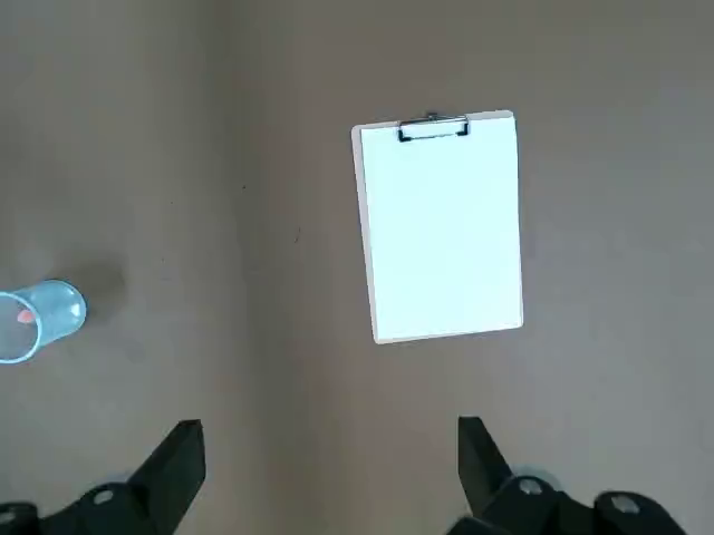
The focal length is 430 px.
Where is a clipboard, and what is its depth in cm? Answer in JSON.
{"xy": [438, 225], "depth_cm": 60.6}
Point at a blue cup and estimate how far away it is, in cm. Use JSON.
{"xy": [36, 320], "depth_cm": 51.4}
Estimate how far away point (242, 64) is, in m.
0.57
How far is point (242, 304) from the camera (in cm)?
61.7
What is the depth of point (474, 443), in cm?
11.8
